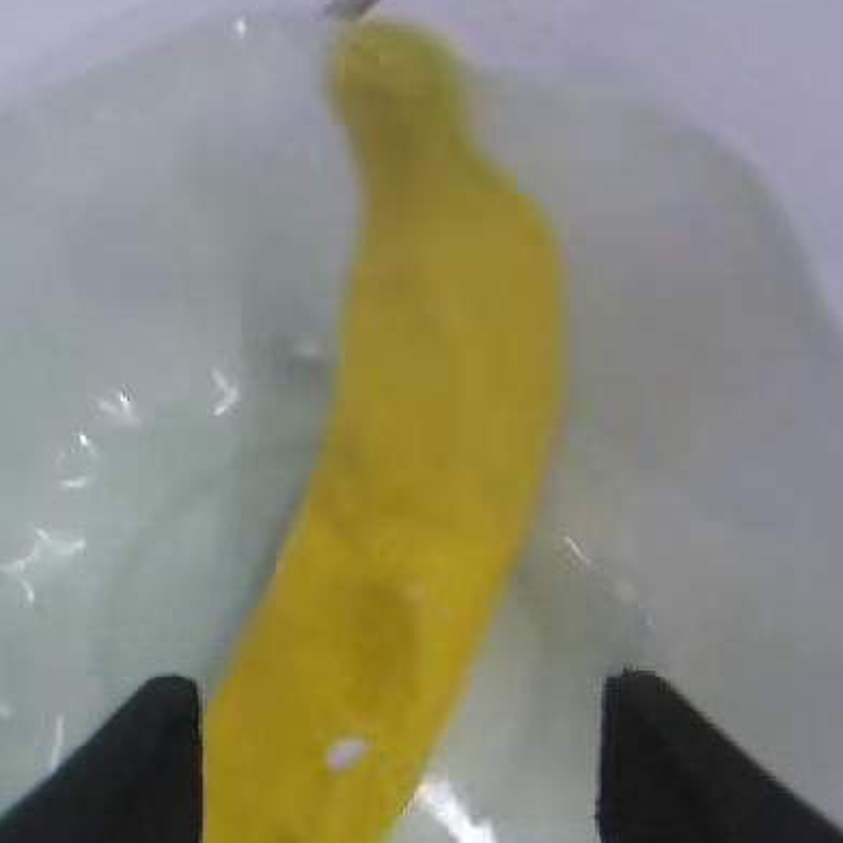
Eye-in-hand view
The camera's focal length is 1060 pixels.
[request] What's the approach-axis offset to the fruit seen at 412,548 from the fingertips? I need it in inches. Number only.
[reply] 2.3
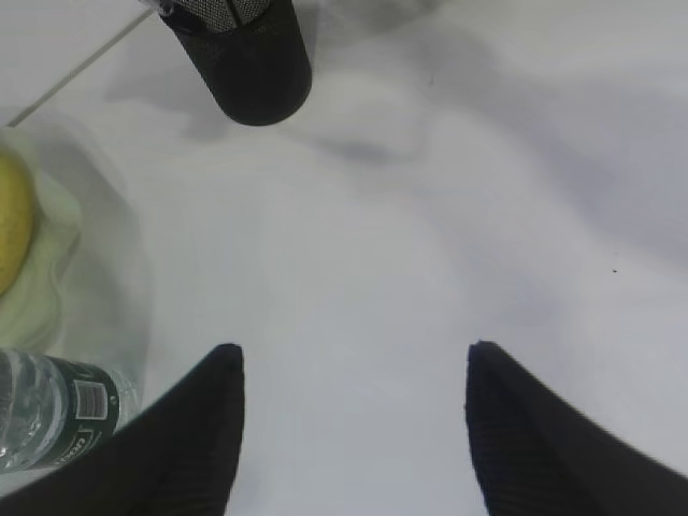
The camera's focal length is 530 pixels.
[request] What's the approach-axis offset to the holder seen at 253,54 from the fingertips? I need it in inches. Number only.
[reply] 9.9
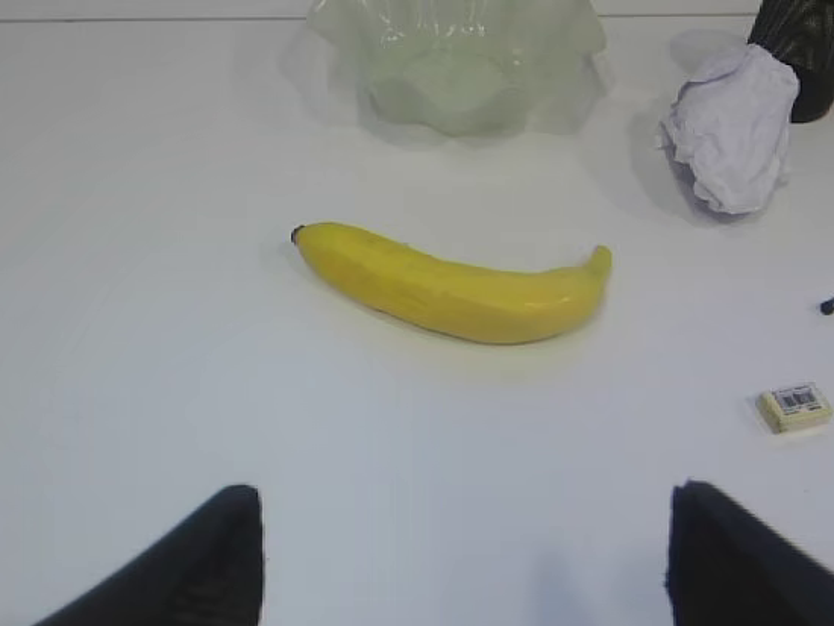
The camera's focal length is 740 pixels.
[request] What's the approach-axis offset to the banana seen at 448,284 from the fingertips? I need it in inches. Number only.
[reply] 11.7
